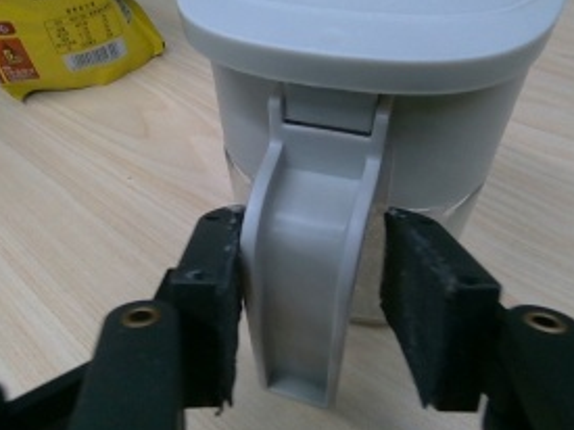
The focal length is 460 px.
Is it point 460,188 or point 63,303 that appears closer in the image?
point 460,188

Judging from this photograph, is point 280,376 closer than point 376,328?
Yes

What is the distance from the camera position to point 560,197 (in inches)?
7.73

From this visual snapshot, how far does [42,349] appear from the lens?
161 mm

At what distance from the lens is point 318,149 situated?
0.09 meters

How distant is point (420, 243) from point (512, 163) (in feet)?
0.49

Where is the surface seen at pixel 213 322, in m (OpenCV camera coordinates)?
(-0.012, 0.017, 0.072)

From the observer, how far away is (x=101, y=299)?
0.17m

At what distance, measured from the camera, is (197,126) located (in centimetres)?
23.3

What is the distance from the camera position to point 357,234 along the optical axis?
0.268 feet

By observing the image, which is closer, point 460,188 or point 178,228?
point 460,188

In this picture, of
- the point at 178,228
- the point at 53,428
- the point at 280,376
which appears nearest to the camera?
the point at 53,428

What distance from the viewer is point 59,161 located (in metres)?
0.22

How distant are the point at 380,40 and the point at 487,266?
131 mm

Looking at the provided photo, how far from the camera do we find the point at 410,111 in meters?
0.08

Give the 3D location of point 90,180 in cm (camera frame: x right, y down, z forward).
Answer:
(-9.4, -1.7, 21.3)

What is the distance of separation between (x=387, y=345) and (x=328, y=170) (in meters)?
0.09

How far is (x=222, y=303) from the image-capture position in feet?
0.23

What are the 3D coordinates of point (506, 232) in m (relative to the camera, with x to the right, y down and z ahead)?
(0.088, 0.007, 0.186)

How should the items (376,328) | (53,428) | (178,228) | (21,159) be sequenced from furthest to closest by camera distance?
1. (21,159)
2. (178,228)
3. (376,328)
4. (53,428)

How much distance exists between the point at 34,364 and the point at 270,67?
0.14 meters

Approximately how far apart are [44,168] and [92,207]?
0.136 ft

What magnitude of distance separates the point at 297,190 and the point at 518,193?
14.8cm
